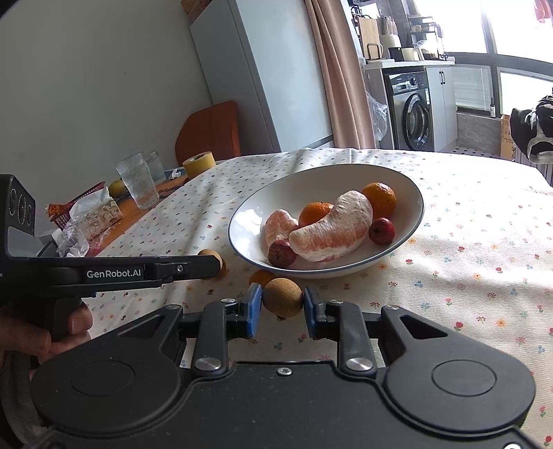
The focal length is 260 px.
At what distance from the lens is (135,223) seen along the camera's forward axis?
457 millimetres

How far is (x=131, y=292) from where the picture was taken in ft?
0.926

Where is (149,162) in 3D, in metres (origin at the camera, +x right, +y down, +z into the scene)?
(-0.399, -0.195, 0.677)

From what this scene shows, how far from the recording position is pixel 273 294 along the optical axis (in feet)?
0.410

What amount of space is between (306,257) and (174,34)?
1521 millimetres

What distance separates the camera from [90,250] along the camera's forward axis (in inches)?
17.30

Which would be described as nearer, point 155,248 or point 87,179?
point 155,248

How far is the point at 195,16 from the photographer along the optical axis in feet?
3.204

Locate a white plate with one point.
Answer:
(411, 214)

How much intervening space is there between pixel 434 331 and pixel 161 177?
2.617 feet

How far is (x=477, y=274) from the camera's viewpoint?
172 millimetres

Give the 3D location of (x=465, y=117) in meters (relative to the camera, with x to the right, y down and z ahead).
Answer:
(1.810, -1.099, 1.915)

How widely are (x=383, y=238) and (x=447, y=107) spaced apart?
241.4 cm

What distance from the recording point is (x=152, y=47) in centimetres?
100.5

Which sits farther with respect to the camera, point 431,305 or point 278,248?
point 278,248

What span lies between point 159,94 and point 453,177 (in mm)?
1396

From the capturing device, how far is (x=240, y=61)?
3.058 ft

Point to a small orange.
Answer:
(260, 276)

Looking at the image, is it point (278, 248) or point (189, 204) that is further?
point (189, 204)
